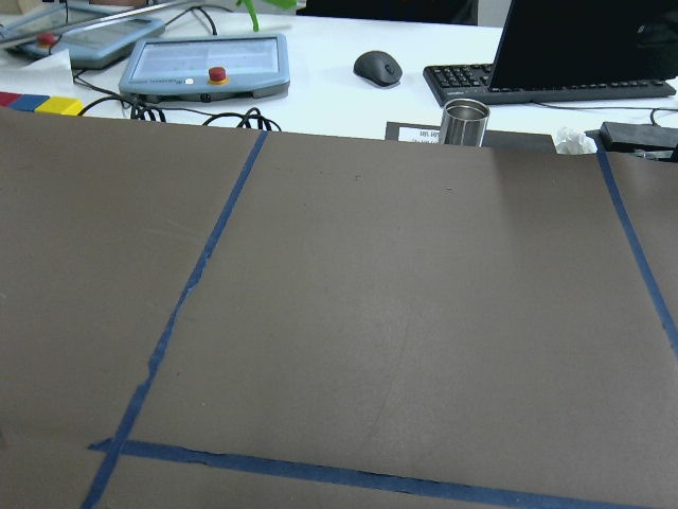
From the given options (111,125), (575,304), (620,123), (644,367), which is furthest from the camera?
(620,123)

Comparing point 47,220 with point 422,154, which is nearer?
point 47,220

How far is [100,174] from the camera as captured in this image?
0.531 m

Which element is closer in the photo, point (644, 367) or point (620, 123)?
point (644, 367)

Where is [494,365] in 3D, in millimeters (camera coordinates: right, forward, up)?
(116, 368, -84)

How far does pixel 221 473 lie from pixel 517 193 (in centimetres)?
39.0

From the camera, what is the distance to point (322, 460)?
12.44 inches

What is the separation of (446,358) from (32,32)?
1035 millimetres

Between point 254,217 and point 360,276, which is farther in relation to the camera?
point 254,217

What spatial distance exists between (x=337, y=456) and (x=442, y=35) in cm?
100.5

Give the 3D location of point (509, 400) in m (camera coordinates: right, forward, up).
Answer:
(0.120, 0.348, -0.105)

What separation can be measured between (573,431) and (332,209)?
0.935 feet

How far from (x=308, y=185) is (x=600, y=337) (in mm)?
308

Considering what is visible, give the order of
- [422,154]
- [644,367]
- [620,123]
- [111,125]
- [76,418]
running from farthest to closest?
[620,123] → [111,125] → [422,154] → [644,367] → [76,418]

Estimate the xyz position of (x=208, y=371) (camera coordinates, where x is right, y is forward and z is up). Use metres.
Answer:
(-0.097, 0.361, -0.087)

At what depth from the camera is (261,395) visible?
1.143ft

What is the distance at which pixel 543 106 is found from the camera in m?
0.860

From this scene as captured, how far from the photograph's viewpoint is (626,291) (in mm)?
423

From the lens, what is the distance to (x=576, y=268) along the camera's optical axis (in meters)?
0.440

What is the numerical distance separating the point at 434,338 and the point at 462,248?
0.109 meters

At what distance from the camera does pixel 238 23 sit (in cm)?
110.8

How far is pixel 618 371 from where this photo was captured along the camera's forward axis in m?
0.366

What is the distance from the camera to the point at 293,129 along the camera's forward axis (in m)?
0.792
